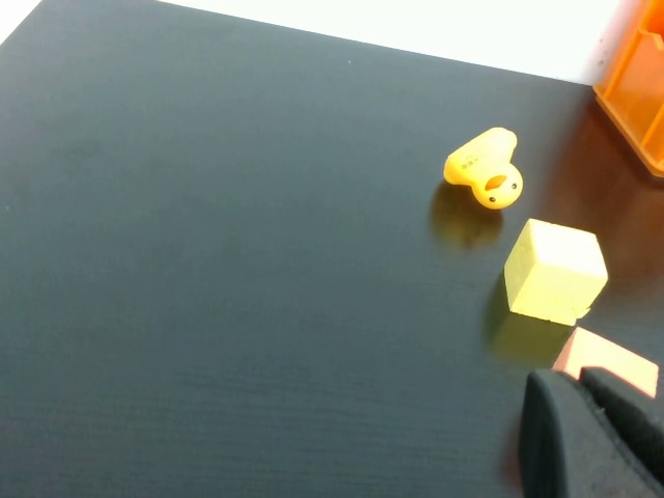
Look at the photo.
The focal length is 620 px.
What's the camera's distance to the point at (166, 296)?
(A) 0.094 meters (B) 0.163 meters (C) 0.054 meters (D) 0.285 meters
(D)
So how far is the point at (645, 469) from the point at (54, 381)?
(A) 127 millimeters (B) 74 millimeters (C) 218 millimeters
(C)
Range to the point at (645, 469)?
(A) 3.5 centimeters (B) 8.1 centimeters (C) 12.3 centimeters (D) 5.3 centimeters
(B)
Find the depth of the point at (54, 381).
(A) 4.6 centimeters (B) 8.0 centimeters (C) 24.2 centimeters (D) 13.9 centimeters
(C)
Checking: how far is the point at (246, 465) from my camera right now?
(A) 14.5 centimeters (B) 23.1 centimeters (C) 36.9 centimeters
(B)
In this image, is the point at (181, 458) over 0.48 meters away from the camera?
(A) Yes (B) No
(B)
